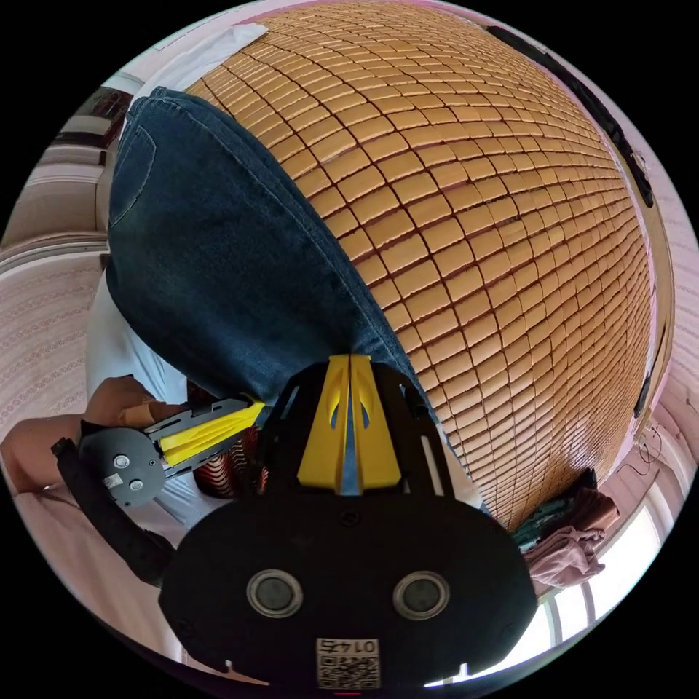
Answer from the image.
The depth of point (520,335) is 0.185 meters.
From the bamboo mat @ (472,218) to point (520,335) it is 0.140 meters.
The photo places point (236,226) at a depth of 0.139 meters.
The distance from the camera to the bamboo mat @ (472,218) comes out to 0.149 meters.
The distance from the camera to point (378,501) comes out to 0.047 meters.
